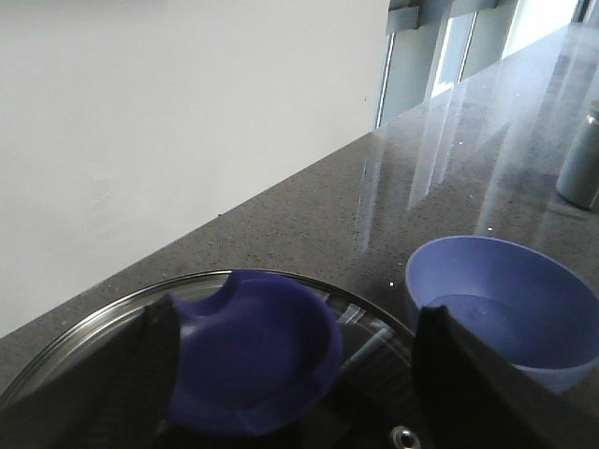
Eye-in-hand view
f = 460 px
How far does the light blue bowl at [517, 298] sit from the gripper fingertips?
=> approximately 35.8 cm
